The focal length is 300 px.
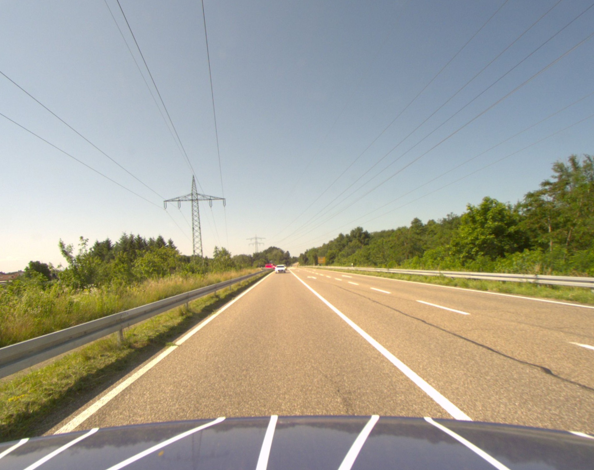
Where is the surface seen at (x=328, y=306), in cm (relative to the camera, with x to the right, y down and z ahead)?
(113, 266, 1099)

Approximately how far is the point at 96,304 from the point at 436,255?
93.5 feet

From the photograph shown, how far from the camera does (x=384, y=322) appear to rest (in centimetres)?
796

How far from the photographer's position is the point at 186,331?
23.9ft

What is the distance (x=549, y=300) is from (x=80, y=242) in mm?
28510

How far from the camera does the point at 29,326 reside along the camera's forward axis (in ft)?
23.1

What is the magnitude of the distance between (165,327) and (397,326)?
6.05 metres

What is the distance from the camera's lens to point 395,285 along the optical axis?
61.7 ft

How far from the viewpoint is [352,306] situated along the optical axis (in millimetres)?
10823

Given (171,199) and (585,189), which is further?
(171,199)

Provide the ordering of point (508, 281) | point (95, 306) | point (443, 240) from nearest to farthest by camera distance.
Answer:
1. point (95, 306)
2. point (508, 281)
3. point (443, 240)

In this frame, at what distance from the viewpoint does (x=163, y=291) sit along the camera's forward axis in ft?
50.6

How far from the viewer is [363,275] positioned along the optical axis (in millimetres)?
32835

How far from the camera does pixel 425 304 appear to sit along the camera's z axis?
35.7 feet

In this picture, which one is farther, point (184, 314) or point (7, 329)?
point (184, 314)

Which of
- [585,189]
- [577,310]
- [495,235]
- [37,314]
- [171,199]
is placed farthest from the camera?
[171,199]

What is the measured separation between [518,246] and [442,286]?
1382 cm

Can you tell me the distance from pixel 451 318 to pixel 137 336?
8.12 metres

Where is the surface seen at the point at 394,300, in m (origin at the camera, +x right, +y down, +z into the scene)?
(3.88, 2.69, 12.23)

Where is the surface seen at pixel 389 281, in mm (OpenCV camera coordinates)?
(6750, 3491, 22403)

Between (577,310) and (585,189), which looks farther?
(585,189)

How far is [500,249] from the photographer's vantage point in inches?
968

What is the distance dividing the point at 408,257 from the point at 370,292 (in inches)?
1196
